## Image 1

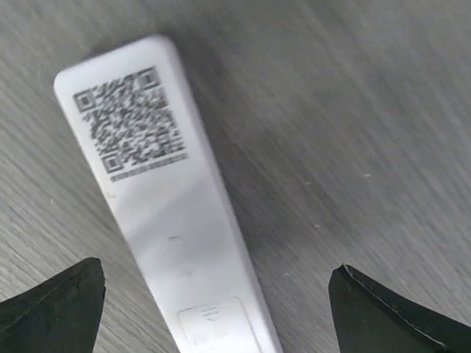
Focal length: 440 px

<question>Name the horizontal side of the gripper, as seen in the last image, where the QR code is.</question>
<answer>left</answer>
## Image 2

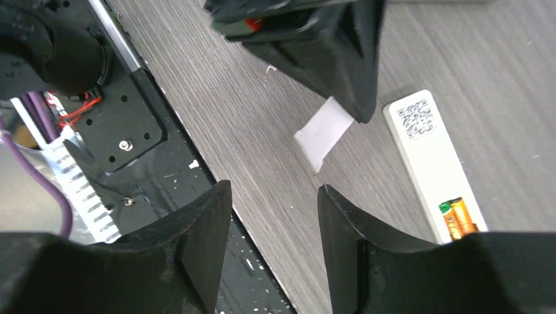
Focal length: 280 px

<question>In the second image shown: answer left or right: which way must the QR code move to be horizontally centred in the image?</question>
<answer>left</answer>
